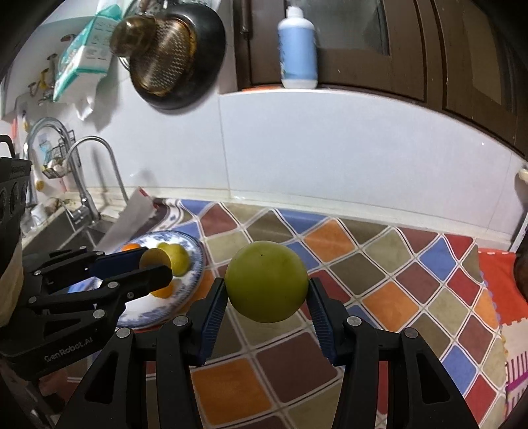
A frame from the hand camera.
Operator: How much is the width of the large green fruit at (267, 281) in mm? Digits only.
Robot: 47
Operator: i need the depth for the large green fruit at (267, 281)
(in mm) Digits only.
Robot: 97
